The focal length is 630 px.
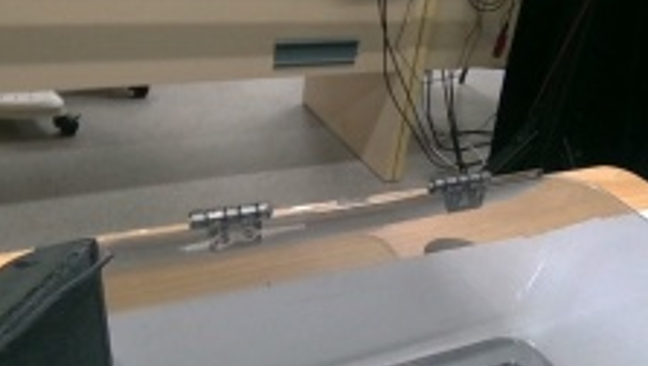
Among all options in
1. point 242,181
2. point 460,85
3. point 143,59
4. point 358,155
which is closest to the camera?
point 143,59

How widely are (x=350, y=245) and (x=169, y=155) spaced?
157.7cm

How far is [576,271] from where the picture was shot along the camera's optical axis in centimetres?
29.3

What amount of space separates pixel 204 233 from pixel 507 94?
4.198 feet

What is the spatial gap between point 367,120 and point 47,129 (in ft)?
2.991

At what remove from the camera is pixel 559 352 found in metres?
0.311

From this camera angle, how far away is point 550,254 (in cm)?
30.3

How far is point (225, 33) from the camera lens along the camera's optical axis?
1372mm

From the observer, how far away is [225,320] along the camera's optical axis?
24.7 centimetres

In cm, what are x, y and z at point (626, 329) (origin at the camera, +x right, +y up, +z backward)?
(13.4, -6.5, -27.3)

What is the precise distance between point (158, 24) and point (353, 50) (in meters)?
0.455

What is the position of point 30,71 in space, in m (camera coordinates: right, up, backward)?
(-0.575, 0.218, -1.262)

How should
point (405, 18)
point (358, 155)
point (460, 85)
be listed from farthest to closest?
point (460, 85), point (358, 155), point (405, 18)

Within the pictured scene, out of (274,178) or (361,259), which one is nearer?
(361,259)

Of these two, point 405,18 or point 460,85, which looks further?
point 460,85

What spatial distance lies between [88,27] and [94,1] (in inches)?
2.11

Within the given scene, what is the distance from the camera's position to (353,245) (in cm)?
25.5

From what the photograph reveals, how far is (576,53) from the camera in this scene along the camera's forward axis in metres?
1.296

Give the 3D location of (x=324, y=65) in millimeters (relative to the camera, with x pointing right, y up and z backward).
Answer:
(1, 275, -1512)

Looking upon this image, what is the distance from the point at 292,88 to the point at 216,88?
0.889 ft

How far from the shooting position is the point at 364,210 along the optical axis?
9.85 inches

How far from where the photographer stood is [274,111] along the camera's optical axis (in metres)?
2.105

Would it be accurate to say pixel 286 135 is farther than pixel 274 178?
Yes
